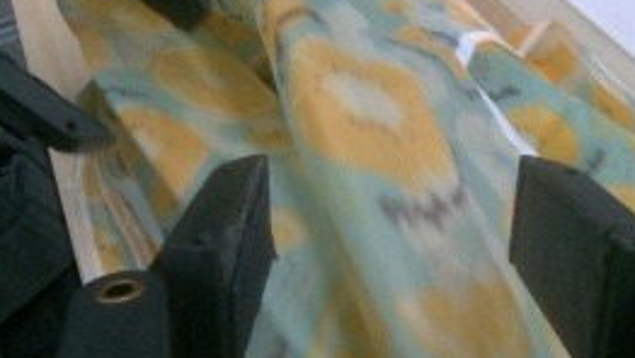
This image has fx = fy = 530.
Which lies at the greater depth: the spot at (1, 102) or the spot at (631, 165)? The spot at (631, 165)
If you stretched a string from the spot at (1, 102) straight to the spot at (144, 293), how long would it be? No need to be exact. Approximately 0.12 m
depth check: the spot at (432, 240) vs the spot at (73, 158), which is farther The spot at (73, 158)
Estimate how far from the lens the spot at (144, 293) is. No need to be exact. Approximately 0.07 m
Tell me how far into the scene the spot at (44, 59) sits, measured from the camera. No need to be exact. Approximately 0.30 m
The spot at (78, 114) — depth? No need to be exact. Approximately 0.17 m
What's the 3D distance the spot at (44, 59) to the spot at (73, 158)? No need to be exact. Approximately 0.09 m
